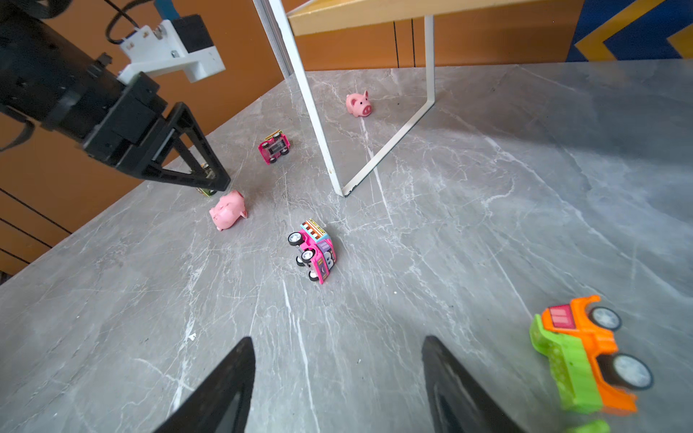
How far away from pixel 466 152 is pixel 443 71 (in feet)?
0.704

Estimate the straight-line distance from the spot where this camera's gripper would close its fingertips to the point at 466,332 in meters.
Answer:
0.110

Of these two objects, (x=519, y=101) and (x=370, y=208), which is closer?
(x=370, y=208)

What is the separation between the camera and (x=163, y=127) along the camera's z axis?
0.196 metres

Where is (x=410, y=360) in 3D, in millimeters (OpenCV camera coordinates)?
(47, 92, 158)

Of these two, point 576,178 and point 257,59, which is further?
point 257,59

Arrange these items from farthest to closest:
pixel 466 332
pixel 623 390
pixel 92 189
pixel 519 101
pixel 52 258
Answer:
pixel 92 189 → pixel 52 258 → pixel 519 101 → pixel 466 332 → pixel 623 390

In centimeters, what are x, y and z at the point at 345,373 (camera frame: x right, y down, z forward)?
(0.5, 10.4, 16.4)

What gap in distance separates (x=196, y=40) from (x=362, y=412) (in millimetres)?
309

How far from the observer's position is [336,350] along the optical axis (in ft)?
0.575

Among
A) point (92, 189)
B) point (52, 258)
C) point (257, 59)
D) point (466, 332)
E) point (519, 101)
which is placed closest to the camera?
point (466, 332)

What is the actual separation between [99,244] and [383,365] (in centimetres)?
45.5

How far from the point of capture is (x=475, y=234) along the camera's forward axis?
20.1 cm

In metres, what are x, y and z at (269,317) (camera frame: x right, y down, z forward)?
(-0.059, 0.087, 0.208)

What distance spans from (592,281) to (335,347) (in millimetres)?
175

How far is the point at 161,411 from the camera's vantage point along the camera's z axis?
183 mm

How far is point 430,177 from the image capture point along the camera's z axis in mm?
259

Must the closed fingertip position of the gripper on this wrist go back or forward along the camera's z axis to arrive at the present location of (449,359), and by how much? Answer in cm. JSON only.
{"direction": "back", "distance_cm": 1.7}

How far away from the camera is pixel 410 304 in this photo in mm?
181

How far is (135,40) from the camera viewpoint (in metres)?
0.217

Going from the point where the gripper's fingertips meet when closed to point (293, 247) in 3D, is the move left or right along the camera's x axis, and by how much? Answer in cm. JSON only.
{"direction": "left", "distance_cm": 4.5}

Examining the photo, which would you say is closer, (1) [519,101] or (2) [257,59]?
(1) [519,101]

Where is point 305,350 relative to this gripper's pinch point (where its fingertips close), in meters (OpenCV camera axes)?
(-0.023, 0.048, 0.087)

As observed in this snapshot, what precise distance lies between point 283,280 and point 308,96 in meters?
0.155

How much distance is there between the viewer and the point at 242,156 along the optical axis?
0.427m

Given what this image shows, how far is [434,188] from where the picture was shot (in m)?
0.247

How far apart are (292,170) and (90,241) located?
351 mm
